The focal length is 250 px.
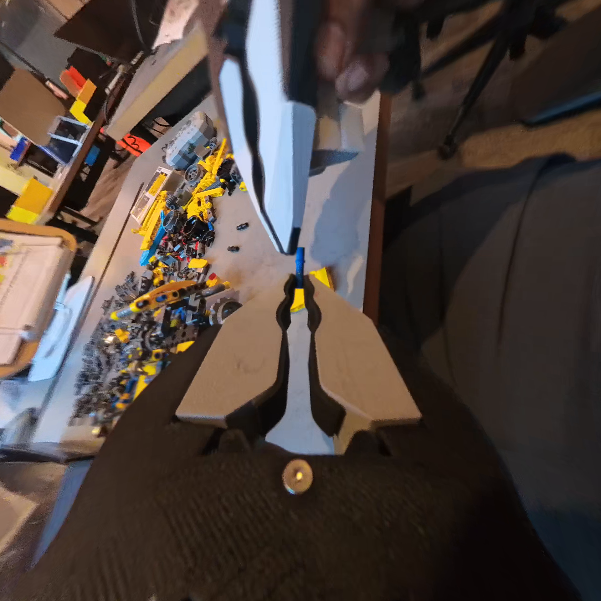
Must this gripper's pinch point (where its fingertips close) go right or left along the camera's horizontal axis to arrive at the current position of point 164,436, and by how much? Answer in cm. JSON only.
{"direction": "left", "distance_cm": 3.2}

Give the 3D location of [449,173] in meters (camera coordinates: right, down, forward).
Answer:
(0.167, -0.143, 0.283)

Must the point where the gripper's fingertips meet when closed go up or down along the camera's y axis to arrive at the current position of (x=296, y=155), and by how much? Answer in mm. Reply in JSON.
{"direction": "up", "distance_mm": 47}

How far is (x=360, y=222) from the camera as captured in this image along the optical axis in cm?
20.3

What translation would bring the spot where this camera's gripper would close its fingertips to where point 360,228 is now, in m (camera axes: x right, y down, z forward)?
(0.048, -0.043, 0.049)

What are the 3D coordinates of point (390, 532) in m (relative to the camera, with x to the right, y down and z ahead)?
(0.015, 0.039, 0.043)

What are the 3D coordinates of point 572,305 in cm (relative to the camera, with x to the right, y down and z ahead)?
(18.5, 0.3, 17.2)

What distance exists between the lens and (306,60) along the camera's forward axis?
9.4 centimetres

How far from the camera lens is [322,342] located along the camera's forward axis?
88mm

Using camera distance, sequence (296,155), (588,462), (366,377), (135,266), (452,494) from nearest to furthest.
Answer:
1. (452,494)
2. (366,377)
3. (296,155)
4. (588,462)
5. (135,266)

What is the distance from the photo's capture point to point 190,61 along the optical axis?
0.490 meters

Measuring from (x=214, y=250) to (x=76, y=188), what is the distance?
1.843 metres

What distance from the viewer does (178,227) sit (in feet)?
1.289

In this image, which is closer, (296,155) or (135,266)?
(296,155)

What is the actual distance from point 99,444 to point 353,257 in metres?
0.372

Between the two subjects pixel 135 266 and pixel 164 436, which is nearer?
pixel 164 436

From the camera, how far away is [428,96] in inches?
42.02

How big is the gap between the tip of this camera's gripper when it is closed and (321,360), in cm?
8.0

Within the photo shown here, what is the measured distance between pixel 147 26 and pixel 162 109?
31.9 cm

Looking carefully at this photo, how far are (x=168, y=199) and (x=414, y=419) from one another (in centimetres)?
46.9

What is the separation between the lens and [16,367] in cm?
39.1

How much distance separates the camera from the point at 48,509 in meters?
0.214

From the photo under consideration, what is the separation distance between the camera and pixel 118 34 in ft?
2.270

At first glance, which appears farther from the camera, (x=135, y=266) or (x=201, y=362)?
(x=135, y=266)

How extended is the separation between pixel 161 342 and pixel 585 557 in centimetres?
34.6

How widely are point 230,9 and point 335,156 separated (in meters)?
0.076

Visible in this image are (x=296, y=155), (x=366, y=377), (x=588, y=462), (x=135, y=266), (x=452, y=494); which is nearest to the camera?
(x=452, y=494)
